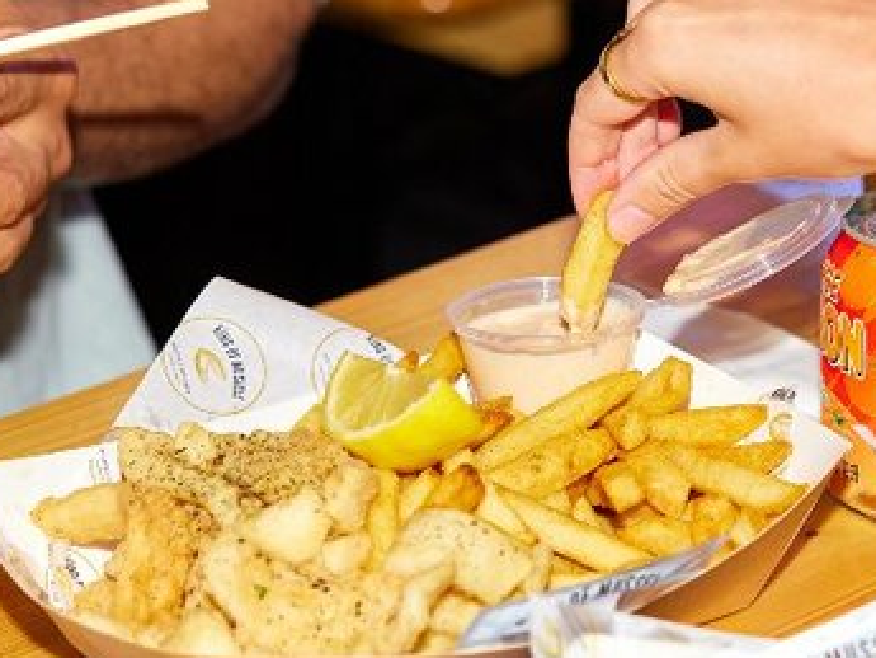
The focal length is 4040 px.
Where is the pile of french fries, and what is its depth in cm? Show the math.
Location: (603, 473)
Opposite edges: (303, 423), (796, 483)
Apparent size = √((796 - 303)² + (483 - 423)²) = 497 px
True size ≈ 14.8 cm
Distance = focal length × true size / apparent size = 4040 × 14.8 / 497 = 120.3 cm
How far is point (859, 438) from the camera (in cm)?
123.4
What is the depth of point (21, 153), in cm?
141.8
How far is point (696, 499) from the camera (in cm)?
120.3
